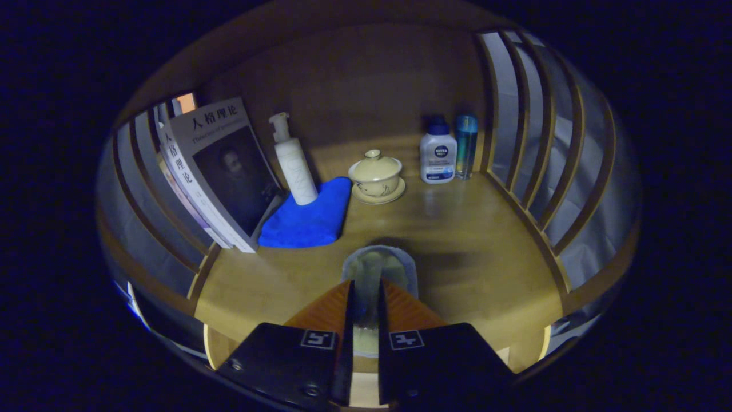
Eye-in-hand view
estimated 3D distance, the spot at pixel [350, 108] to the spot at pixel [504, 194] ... 30cm
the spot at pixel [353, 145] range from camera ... 30cm
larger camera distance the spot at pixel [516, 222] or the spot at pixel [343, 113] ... the spot at pixel [343, 113]
